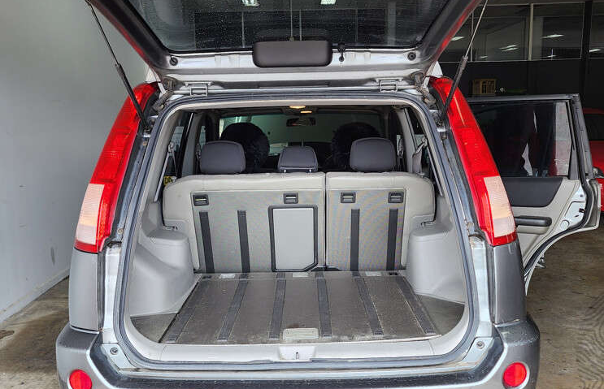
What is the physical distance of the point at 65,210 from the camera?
4.74m

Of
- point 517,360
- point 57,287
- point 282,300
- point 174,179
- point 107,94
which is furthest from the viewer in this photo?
point 107,94

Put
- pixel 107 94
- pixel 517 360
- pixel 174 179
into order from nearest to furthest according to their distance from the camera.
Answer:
1. pixel 517 360
2. pixel 174 179
3. pixel 107 94

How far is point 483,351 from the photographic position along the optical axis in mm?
1689

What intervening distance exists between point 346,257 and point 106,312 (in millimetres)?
1431

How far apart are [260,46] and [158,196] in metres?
1.09

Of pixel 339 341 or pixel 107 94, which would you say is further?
pixel 107 94

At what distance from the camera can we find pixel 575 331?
346 cm

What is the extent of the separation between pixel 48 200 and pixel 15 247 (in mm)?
631

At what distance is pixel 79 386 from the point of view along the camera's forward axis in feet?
5.43

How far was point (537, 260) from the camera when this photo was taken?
3.04 m

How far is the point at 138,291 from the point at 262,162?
171 centimetres

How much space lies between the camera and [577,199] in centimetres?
296

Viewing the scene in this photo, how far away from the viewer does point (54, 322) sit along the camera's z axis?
12.3ft

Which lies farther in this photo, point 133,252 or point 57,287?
point 57,287

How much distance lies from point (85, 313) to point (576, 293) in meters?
3.85

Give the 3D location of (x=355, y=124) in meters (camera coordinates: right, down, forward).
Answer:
(0.39, -0.51, 3.81)

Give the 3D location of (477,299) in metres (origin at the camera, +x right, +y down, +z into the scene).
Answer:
(0.59, 0.35, 1.75)

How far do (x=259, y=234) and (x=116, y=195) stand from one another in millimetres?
1091

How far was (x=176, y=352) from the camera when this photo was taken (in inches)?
70.6

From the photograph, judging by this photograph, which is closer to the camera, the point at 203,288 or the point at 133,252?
the point at 133,252

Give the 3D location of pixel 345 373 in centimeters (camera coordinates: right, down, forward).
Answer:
(14, 57, 166)

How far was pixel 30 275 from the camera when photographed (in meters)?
4.13
